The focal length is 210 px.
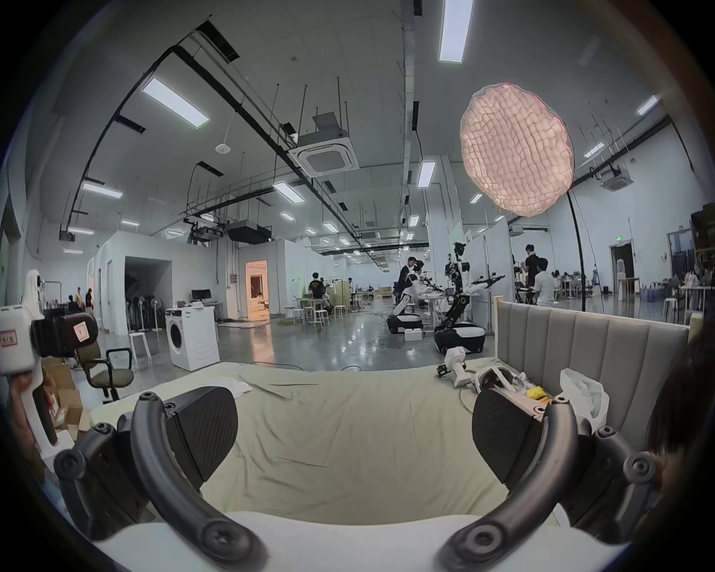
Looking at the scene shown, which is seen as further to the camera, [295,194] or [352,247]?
[352,247]

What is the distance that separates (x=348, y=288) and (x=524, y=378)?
23.815 ft

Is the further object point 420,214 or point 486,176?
point 420,214

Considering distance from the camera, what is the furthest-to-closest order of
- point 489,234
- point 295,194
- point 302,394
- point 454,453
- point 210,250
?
point 210,250 → point 295,194 → point 489,234 → point 302,394 → point 454,453

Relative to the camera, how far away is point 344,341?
4040 mm

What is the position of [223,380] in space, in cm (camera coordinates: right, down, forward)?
(-74.3, 52.1, 95.2)

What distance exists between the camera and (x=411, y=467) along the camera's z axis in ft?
1.400

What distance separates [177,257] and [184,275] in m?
0.691

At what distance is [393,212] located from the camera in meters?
8.726

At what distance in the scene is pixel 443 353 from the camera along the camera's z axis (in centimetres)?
270.0

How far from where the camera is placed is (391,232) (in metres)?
8.534

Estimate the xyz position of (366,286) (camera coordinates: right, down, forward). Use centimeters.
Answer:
(33.6, -1.0, 815.8)

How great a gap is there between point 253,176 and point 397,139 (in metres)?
4.967

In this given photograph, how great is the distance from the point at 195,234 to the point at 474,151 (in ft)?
28.537

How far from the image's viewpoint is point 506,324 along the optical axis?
3.258 ft

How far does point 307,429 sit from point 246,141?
660.8cm

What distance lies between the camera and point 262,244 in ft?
25.444

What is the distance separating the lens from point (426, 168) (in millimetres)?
3919

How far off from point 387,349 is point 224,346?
3240 millimetres

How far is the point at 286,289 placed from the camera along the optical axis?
24.475ft

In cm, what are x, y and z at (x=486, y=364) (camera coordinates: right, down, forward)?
(75.6, 45.6, 103.6)

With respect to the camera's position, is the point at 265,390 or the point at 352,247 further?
the point at 352,247

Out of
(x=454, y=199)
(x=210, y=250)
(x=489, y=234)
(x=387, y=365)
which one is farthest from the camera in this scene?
(x=210, y=250)
